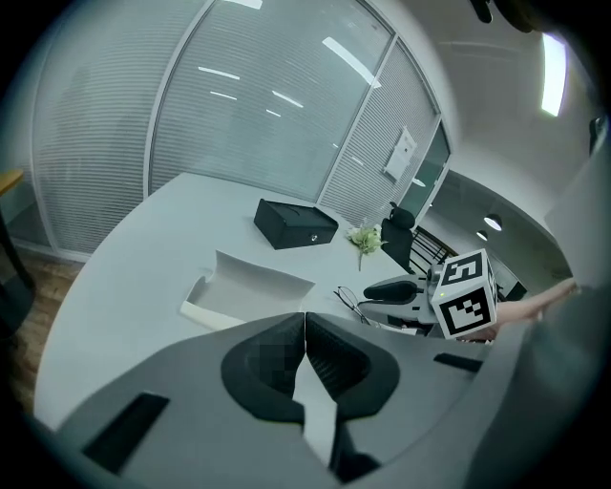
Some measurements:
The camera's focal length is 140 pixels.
Give the depth of the case at (x=249, y=287) relative to the camera. No need to be exact. 24 cm
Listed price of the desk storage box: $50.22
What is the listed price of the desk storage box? The desk storage box is listed at $50.22.
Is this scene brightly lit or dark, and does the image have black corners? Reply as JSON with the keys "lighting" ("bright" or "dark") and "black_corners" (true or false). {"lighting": "bright", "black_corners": true}
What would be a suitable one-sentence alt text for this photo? A fisheye view over a gripper shows a white table with a black box, an open white box and a small plant in an office with glass partitions.
Check whether pixel (x=385, y=246) lies at a greater depth than pixel (x=410, y=204). (Y/N) N
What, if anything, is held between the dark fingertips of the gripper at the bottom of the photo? Nothing can be seen held between the gripper's dark fingertips, which are closed together.
Need depth of pixel (x=331, y=343) from the camera. No need to be exact. 7 cm
